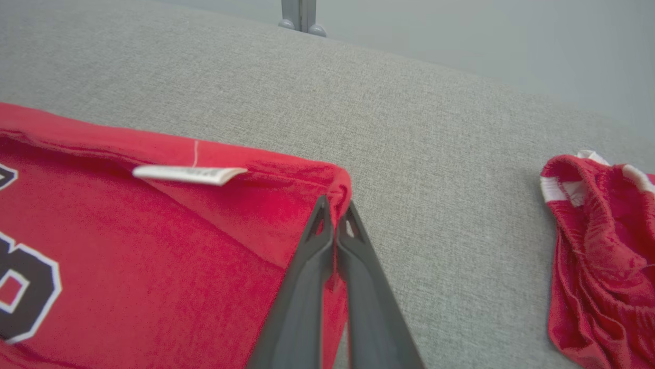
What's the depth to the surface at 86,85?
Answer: It's 0.203 m away.
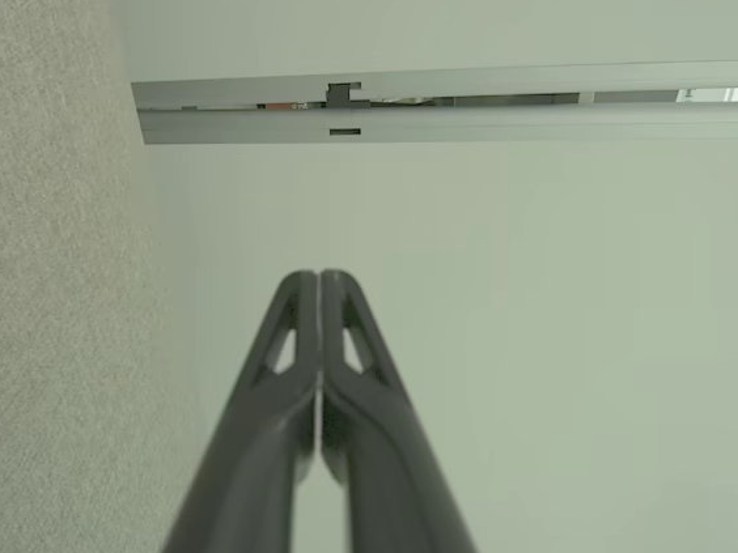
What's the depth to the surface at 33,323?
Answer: It's 0.242 m away.
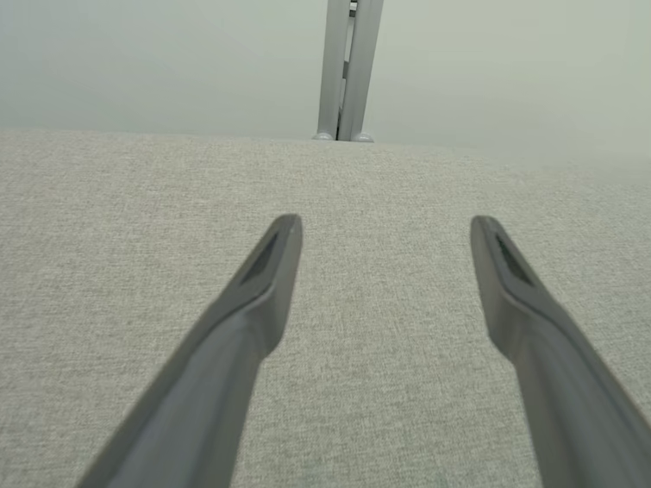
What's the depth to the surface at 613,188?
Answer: It's 0.366 m away.
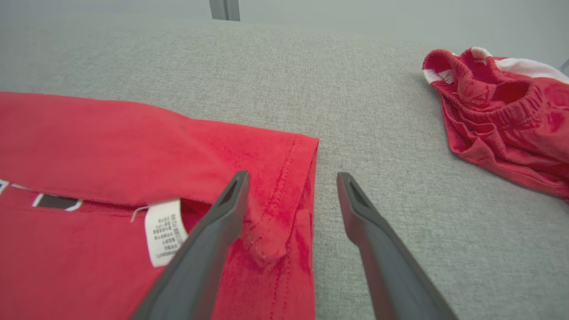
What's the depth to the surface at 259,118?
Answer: It's 0.179 m away.
